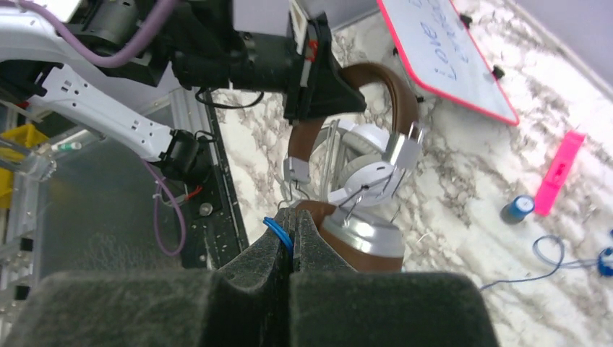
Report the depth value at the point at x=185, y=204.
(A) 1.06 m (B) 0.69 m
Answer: B
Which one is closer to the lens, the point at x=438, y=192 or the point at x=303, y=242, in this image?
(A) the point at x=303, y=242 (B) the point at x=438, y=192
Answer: A
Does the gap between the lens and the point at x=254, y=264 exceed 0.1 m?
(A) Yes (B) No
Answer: B
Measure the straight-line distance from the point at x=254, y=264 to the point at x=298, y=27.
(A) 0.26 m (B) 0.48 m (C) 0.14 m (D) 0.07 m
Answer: A
